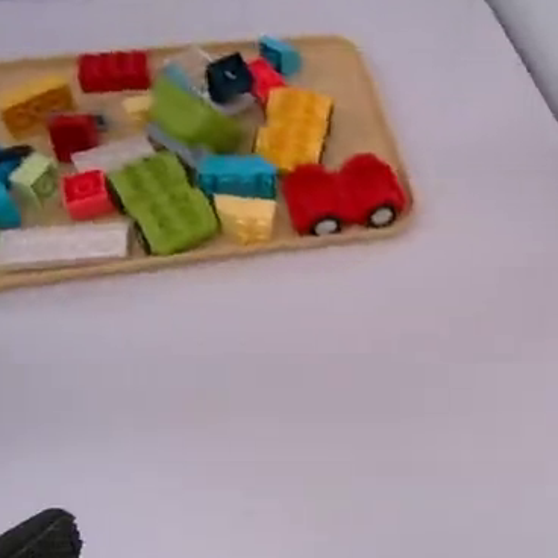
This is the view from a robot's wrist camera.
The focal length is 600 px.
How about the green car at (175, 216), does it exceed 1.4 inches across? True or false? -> True
